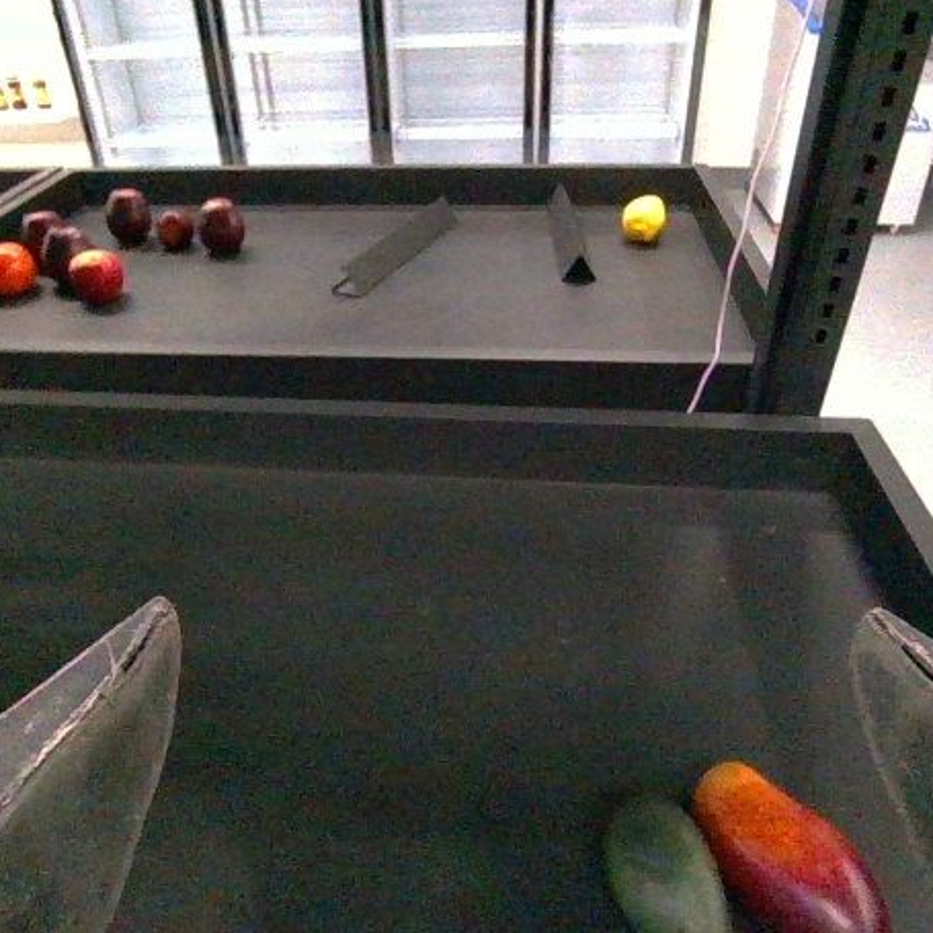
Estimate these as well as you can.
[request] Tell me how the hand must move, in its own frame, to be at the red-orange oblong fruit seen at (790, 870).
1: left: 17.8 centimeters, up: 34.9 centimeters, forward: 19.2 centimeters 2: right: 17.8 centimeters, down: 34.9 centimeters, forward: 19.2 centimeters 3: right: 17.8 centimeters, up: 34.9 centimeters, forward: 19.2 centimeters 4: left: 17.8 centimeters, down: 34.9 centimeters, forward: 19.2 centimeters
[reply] 2
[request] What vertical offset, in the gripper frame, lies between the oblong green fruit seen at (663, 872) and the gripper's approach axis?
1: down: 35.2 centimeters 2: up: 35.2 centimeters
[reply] 1
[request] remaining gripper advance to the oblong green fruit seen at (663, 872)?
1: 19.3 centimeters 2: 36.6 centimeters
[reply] 1
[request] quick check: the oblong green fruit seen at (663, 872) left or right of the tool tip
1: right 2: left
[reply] 1
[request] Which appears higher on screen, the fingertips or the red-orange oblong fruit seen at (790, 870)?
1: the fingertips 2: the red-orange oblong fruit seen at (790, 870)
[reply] 1
